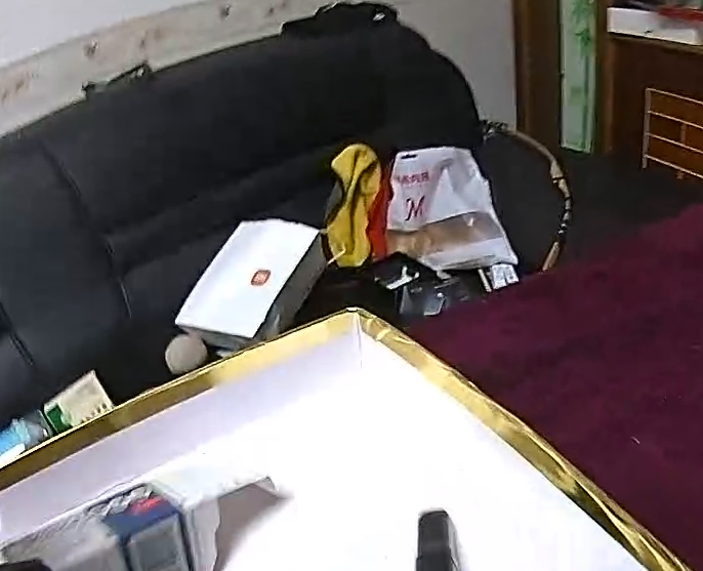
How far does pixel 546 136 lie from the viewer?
1.599 m

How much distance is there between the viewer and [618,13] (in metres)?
1.182

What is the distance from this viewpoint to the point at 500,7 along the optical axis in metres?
1.645

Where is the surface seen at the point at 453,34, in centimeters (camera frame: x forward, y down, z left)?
(159.3, -69.1, -24.3)

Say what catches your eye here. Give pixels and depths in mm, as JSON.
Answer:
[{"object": "sofa", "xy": [50, 238], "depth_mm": 947}, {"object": "gold-rimmed box", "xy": [568, 479], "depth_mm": 203}]

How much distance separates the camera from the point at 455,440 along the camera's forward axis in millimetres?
255

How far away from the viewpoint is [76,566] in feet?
0.608

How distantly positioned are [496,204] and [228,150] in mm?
507

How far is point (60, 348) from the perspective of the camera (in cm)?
93.4

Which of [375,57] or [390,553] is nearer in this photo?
[390,553]

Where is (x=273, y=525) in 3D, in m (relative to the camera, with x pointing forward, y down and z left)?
(0.247, 0.098, 0.035)

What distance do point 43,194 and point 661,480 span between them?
988 millimetres

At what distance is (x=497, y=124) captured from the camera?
1.476 metres

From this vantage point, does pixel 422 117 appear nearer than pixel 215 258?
No

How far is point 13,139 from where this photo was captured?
3.235 ft

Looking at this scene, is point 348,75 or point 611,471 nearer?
point 611,471

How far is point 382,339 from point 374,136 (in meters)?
1.010

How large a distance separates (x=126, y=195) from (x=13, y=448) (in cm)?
44.7
